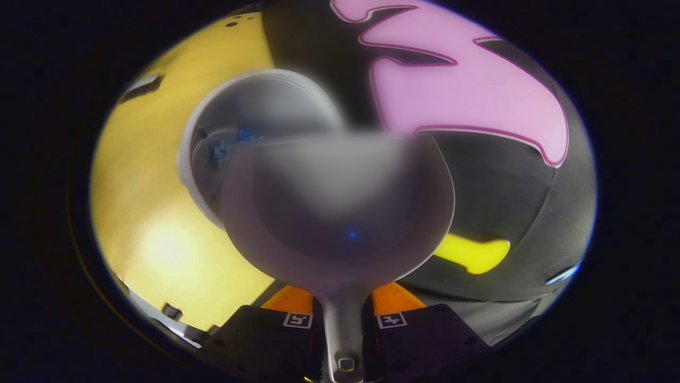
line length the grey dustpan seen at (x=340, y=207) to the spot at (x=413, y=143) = 4.3 in.
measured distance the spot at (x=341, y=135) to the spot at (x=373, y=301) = 6.3 in.
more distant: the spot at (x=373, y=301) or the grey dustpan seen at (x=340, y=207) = The grey dustpan seen at (x=340, y=207).
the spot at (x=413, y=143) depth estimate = 6.4 in.
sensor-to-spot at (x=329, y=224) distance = 6.1 in.
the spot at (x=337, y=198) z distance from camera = 6.2 in.
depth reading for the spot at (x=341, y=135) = 6.2 in.
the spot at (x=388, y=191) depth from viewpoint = 6.3 in.
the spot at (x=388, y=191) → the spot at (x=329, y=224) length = 2.6 in.
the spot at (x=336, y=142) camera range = 6.2 in.
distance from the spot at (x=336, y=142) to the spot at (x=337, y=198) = 2.4 in.
